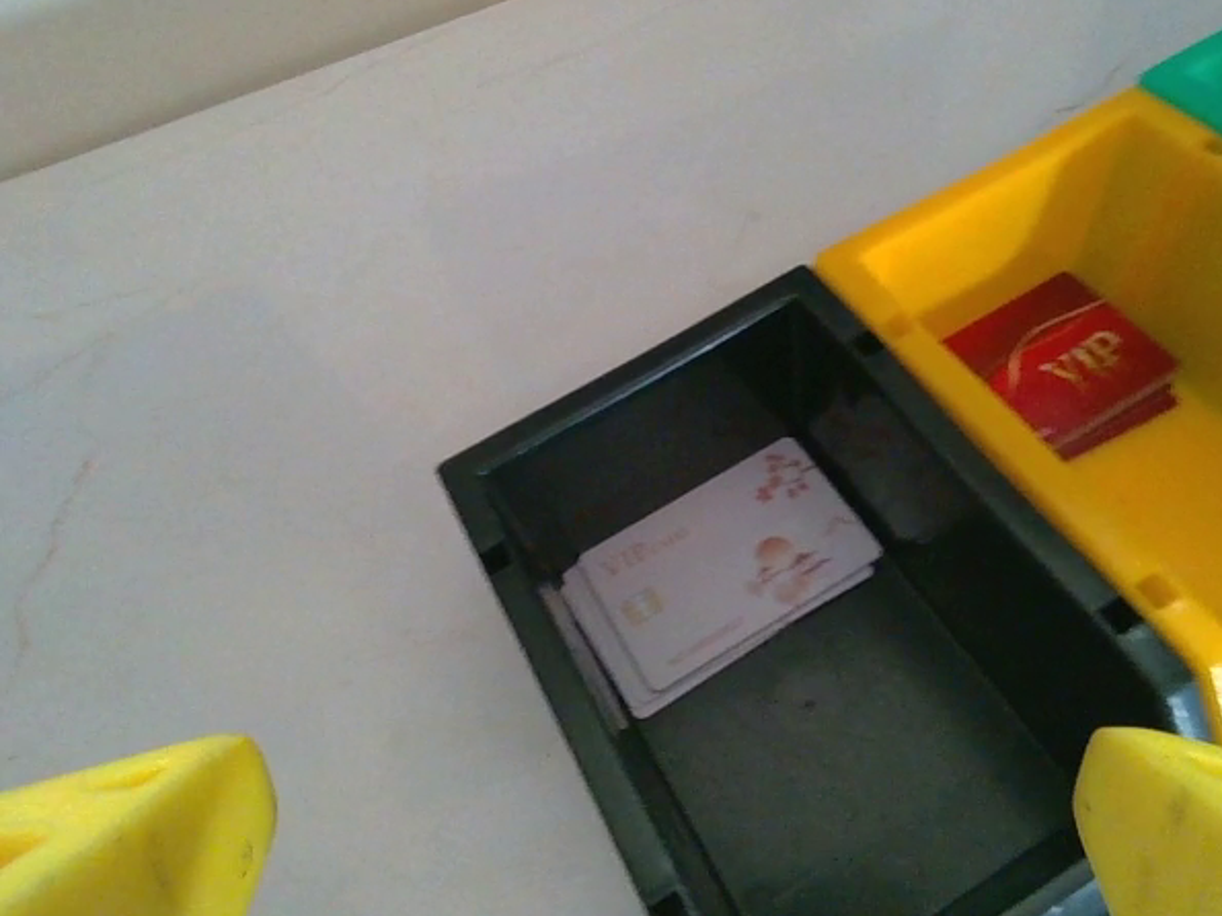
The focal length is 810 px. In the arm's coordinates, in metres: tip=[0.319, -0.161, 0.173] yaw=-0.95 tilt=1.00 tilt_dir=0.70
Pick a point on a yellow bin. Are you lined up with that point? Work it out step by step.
Yellow bin: at (1194, 510)
Where the gripper would land if lowered vertically: (743, 881)
Gap right in the image ≈ 0.150 m
Gap up in the image ≈ 0.104 m
Image right, in the arm's axes = (cos(yaw), sin(yaw)) = (cos(-0.95), sin(-0.95)) = (0.582, -0.813)
Image up, in the arm's axes = (-sin(yaw), cos(yaw)) = (0.813, 0.582)
Move = gap right × image right + gap up × image up = 0.150 × (0.582, -0.813) + 0.104 × (0.813, 0.582) = (0.172, -0.061) m
New position = tip + move = (0.319, -0.161) + (0.172, -0.061) = (0.491, -0.222) m
Distance to move = √(0.172² + (-0.061)²) = 0.182 m
Lined up (within 0.02 m)? 0.182 ≥ 0.02, so no
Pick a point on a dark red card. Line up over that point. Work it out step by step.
Dark red card: at (1060, 356)
Where the gripper would land if lowered vertically: (743, 881)
Gap right in the image ≈ 0.120 m
Gap up in the image ≈ 0.159 m
Image right, in the arm's axes = (cos(yaw), sin(yaw)) = (cos(-0.95), sin(-0.95)) = (0.582, -0.813)
Image up, in the arm's axes = (-sin(yaw), cos(yaw)) = (0.813, 0.582)
Move = gap right × image right + gap up × image up = 0.120 × (0.582, -0.813) + 0.159 × (0.813, 0.582) = (0.199, -0.005) m
New position = tip + move = (0.319, -0.161) + (0.199, -0.005) = (0.518, -0.166) m
Distance to move = √(0.199² + (-0.005)²) = 0.199 m
Lined up before moving (within 0.02 m)? 0.199 ≥ 0.02, so no
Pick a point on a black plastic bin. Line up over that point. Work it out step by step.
Black plastic bin: at (851, 802)
Where the gripper would land if lowered vertically: (743, 881)
Gap right in the image ≈ 0.032 m
Gap up in the image ≈ 0.020 m
Image right, in the arm's axes = (cos(yaw), sin(yaw)) = (cos(-0.95), sin(-0.95)) = (0.582, -0.813)
Image up, in the arm's axes = (-sin(yaw), cos(yaw)) = (0.813, 0.582)
Move = gap right × image right + gap up × image up = 0.032 × (0.582, -0.813) + 0.020 × (0.813, 0.582) = (0.035, -0.014) m
New position = tip + move = (0.319, -0.161) + (0.035, -0.014) = (0.354, -0.175) m
Distance to move = √(0.035² + (-0.014)²) = 0.038 m
Lined up before moving (within 0.02 m)? 0.038 ≥ 0.02, so no
